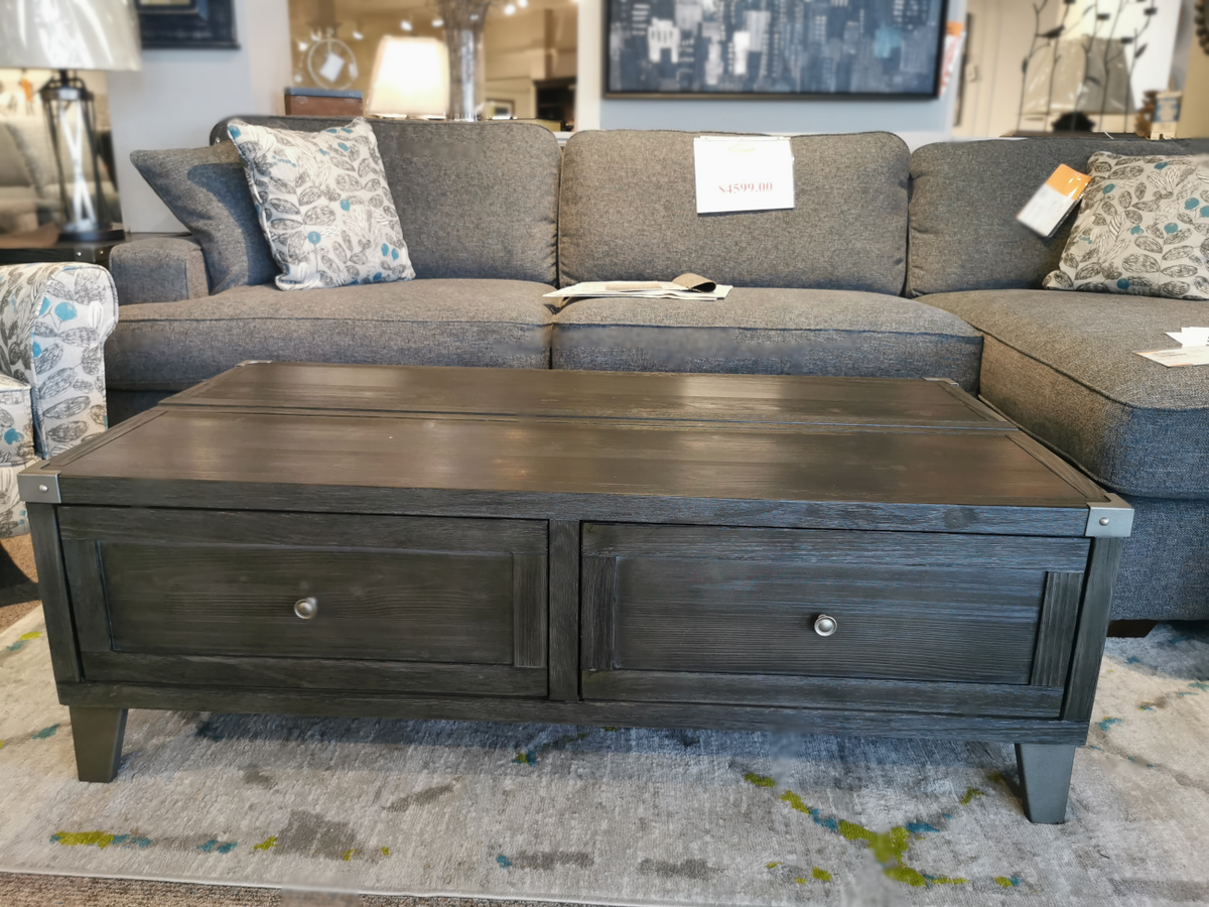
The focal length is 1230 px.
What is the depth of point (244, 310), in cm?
206.9
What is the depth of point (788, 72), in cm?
273.6
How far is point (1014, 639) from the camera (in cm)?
142.9
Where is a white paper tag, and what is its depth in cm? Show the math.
Pixel: (743, 173)
Edge pixels: (696, 171), (792, 173)
Size in pixels = √((792 - 696)² + (173 - 171)²) = 96 px
Actual size ≈ 18.9 cm
Distance from the camera = focal length · actual size / size in pixels = 1230 · 18.9 / 96 = 242.2 cm
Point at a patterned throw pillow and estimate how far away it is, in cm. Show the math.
Pixel: (324, 205)
Edge pixels: (237, 120), (382, 279)
Size in pixels = √((382 - 237)² + (279 - 120)²) = 215 px
Actual size ≈ 39.4 cm
Distance from the camera = focal length · actual size / size in pixels = 1230 · 39.4 / 215 = 225.4 cm
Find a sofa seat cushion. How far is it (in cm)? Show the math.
Pixel: (330, 331)
Edge pixels: (105, 345), (548, 315)
Size in pixels = √((548 - 105)² + (345 - 315)²) = 444 px
Actual size ≈ 74.3 cm
Distance from the camera = focal length · actual size / size in pixels = 1230 · 74.3 / 444 = 205.8 cm
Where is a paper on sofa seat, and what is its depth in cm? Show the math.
Pixel: (640, 290)
Edge pixels: (548, 292), (729, 290)
Size in pixels = √((729 - 548)² + (292 - 290)²) = 181 px
Actual size ≈ 33.0 cm
Distance from the camera = focal length · actual size / size in pixels = 1230 · 33.0 / 181 = 224.3 cm
